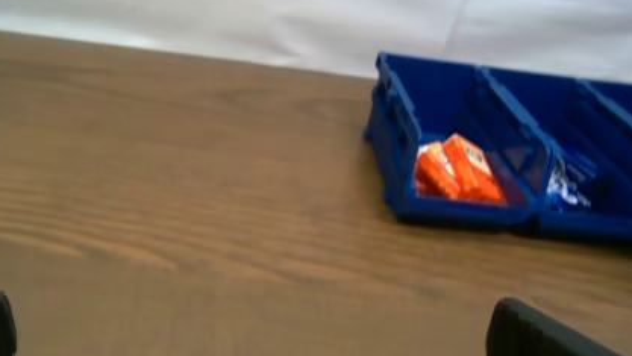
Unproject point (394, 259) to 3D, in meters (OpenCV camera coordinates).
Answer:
(0.054, 0.058, 0.367)

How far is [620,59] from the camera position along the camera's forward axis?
24.74 inches

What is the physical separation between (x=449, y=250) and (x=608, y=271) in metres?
0.120

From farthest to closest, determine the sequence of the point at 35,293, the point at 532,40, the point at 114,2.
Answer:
1. the point at 532,40
2. the point at 114,2
3. the point at 35,293

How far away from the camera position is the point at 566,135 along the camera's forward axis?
1.659 feet

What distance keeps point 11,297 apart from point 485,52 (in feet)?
1.816

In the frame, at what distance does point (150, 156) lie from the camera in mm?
407

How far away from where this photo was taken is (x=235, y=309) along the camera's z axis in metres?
0.301

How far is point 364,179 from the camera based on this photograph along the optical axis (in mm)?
442

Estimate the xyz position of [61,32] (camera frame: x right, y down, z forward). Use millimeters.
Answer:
(-318, -181, 564)

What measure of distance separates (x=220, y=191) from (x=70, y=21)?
346mm

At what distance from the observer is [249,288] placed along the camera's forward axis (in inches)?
12.45

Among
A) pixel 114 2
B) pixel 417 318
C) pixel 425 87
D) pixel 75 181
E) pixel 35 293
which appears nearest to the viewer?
pixel 35 293

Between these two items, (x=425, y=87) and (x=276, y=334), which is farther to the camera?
(x=425, y=87)

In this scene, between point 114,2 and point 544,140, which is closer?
point 544,140

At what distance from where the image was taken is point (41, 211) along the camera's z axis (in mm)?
329

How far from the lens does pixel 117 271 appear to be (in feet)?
0.992

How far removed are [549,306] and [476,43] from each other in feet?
1.131

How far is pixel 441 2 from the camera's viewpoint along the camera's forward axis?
567 mm

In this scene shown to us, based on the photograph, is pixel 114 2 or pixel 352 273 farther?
pixel 114 2

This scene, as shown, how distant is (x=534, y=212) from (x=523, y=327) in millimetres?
323

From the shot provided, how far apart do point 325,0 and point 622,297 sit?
390 mm

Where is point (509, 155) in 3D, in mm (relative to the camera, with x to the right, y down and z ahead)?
(151, -19, 415)
